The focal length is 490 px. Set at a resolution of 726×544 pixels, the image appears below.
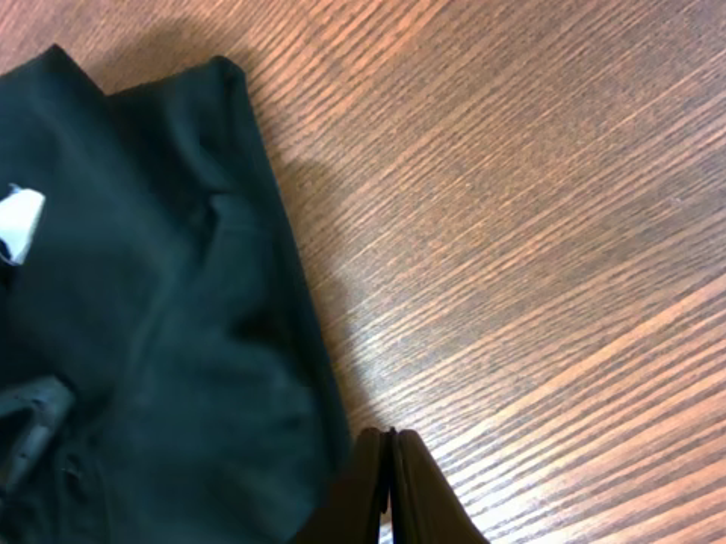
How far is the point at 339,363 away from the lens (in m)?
0.191

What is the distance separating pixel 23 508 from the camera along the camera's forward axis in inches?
9.67

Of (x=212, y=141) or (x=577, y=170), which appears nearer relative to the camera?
(x=577, y=170)

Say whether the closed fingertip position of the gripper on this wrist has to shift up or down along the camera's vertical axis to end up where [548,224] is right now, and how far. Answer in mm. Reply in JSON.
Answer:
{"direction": "up", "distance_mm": 50}

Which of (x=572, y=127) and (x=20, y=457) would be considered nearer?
(x=572, y=127)

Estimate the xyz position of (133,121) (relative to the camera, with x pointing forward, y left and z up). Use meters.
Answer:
(0.194, 0.089, 0.059)

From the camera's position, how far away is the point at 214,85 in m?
0.181

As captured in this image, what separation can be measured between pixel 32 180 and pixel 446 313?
0.182 m

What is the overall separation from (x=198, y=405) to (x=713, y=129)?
20.9 cm

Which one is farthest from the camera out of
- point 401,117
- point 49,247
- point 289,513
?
point 49,247

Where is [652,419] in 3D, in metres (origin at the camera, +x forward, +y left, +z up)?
(0.156, -0.095, -0.049)

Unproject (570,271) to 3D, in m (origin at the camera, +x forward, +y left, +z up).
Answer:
(0.156, -0.068, 0.000)

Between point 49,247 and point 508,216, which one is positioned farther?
point 49,247

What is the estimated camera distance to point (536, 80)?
0.492ft

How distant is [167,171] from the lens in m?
0.193

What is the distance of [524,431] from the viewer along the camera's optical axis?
0.561 feet

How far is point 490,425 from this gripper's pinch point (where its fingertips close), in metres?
0.092

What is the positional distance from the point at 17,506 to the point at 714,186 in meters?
0.324

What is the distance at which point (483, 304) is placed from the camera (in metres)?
0.168

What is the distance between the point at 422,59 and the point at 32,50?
0.558ft

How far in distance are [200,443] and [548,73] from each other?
0.195 metres

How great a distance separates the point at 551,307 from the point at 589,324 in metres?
0.013

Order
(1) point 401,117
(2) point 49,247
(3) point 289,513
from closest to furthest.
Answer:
(1) point 401,117
(3) point 289,513
(2) point 49,247

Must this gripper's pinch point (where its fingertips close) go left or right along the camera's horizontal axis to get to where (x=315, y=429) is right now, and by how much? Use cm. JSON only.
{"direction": "left", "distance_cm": 2.3}

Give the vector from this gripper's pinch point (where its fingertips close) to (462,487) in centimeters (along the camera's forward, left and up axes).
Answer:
(8.8, -3.3, -4.7)

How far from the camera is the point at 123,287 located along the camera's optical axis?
0.211m

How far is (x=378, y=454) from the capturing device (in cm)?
8.0
